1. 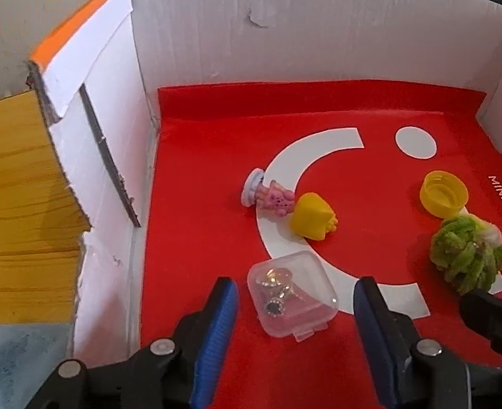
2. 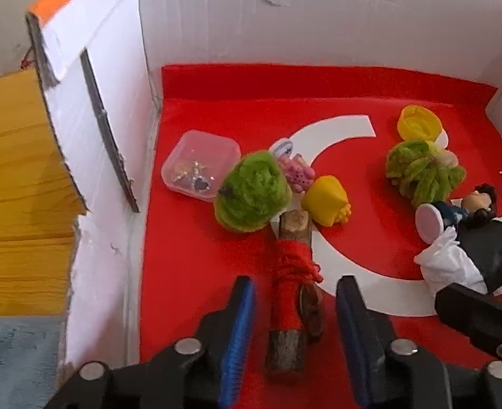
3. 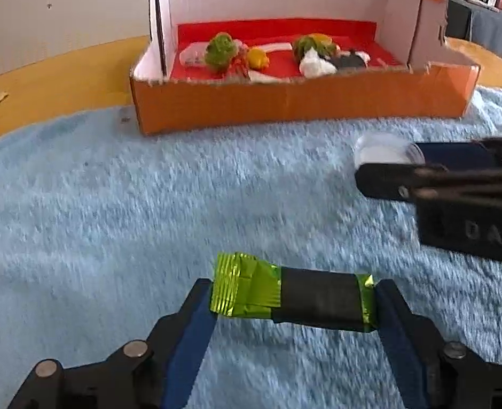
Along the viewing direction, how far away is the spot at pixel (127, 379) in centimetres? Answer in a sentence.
I'd estimate 6.6 centimetres.
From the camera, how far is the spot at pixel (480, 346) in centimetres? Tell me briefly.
About 11.1 centimetres from the camera.
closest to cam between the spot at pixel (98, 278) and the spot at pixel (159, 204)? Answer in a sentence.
The spot at pixel (98, 278) is closer.
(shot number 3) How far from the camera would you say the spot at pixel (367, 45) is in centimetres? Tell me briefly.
Approximately 36.3 centimetres.
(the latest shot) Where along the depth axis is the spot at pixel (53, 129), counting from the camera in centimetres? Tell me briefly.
Estimated at 24.4 centimetres.
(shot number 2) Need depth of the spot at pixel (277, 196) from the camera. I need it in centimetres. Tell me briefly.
Roughly 13.5 centimetres.
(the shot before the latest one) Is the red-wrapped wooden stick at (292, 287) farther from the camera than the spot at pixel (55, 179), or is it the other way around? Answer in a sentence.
The spot at pixel (55, 179) is further away.
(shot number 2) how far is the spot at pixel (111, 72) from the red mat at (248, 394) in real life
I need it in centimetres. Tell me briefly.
Somewhere around 13.7 centimetres.
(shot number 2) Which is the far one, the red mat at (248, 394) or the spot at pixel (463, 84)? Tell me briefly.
Farther: the spot at pixel (463, 84)
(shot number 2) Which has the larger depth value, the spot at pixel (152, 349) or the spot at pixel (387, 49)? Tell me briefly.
Farther: the spot at pixel (387, 49)
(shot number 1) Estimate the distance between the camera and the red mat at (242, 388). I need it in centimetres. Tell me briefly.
Maybe 12.0 centimetres.
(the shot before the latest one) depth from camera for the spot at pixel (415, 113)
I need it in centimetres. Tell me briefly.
19.3 centimetres, roughly.
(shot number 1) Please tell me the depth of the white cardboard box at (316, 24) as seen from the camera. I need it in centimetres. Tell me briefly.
17.8 centimetres, roughly.
